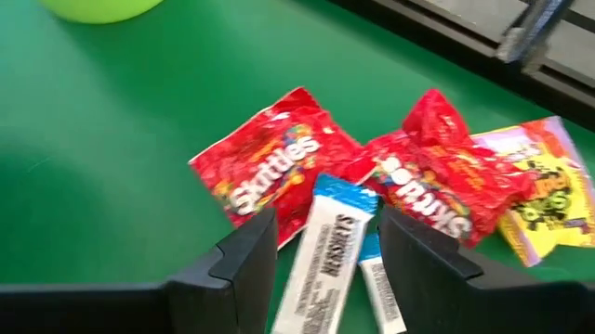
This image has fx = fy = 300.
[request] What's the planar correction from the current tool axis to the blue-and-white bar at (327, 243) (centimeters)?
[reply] 0.1 cm right, 3.4 cm down
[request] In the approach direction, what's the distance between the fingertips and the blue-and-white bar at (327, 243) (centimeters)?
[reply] 3.4 cm
